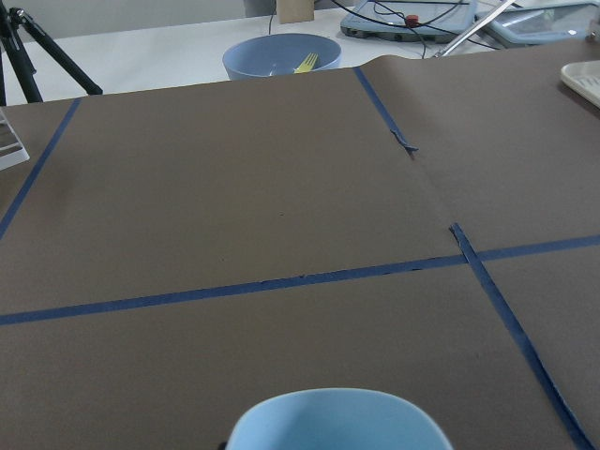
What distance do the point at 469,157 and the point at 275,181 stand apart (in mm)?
201

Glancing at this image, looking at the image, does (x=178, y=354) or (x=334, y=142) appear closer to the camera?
(x=178, y=354)

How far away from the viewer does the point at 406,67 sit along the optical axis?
62.4 centimetres

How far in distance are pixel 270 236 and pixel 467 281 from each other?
16.1 cm

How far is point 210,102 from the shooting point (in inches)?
22.89

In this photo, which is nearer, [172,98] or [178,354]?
[178,354]

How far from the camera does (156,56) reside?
3.348 feet

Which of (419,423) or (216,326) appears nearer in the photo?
(419,423)

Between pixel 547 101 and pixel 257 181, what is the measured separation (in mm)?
373

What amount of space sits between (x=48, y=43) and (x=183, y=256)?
62.0 cm

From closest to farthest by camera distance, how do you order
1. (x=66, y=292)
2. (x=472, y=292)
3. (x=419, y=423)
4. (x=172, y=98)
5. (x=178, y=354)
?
(x=419, y=423) < (x=178, y=354) < (x=472, y=292) < (x=66, y=292) < (x=172, y=98)

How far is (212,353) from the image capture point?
0.954 ft

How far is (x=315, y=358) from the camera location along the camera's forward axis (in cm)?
28.4

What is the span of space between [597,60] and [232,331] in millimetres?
599

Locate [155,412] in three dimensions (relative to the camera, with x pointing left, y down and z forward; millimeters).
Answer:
(88, 111, 263)

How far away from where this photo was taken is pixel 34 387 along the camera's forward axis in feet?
0.914

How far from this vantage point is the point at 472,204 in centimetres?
39.2

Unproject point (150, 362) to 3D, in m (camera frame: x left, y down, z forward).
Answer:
(0.099, 0.089, 0.288)

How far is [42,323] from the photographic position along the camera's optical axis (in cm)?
31.7

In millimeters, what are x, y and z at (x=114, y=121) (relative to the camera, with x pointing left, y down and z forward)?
(236, -135, 554)

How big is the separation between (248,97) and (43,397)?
1.420ft

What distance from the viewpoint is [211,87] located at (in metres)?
0.618

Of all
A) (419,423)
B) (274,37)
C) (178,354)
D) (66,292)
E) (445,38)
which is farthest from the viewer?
(445,38)
